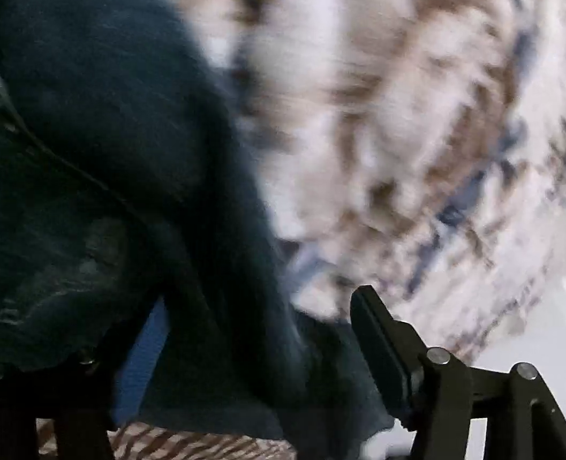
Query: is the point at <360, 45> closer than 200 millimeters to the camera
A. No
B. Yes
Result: B. Yes
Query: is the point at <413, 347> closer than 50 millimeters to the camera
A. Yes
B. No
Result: B. No
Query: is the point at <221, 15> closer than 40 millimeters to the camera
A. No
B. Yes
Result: A. No
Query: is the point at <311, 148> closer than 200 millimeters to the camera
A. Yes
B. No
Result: A. Yes
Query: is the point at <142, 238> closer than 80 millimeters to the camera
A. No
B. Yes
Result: A. No
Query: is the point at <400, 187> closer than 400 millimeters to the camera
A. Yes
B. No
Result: A. Yes
